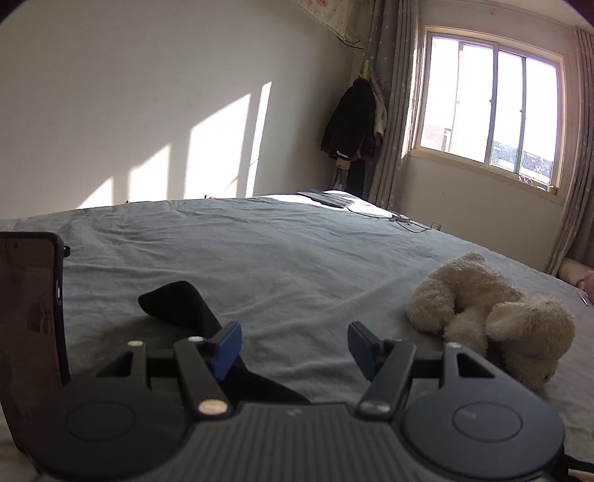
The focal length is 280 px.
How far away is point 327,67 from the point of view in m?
1.876

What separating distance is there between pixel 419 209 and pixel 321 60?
1482 millimetres

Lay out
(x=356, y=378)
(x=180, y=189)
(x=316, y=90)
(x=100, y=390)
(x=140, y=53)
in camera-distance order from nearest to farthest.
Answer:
(x=100, y=390) → (x=356, y=378) → (x=140, y=53) → (x=180, y=189) → (x=316, y=90)

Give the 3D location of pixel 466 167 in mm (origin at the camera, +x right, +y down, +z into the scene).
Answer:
(1393, -758, 1831)

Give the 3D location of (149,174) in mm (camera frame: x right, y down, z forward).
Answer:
(-744, -455, 1253)

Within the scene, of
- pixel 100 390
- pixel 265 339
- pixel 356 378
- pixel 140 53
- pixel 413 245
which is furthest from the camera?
pixel 140 53

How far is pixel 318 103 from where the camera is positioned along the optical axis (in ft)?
6.503

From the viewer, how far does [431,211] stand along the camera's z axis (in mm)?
2075

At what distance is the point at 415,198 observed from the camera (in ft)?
7.032

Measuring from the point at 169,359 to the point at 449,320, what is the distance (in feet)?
1.193

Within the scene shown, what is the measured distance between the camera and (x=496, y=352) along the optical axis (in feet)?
1.020

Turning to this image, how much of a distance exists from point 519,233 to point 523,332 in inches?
79.59

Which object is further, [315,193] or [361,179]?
[361,179]

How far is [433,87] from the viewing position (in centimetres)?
189.6

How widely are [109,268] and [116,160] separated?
1034mm

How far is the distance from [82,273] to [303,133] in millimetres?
1992

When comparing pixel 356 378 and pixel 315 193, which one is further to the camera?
pixel 315 193

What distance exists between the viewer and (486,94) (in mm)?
1622

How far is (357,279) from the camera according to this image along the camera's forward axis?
1.646ft

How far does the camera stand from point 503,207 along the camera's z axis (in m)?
1.680

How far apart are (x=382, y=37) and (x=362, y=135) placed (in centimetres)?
111.5

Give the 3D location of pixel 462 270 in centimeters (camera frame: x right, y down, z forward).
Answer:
(27.4, 1.4, 39.1)
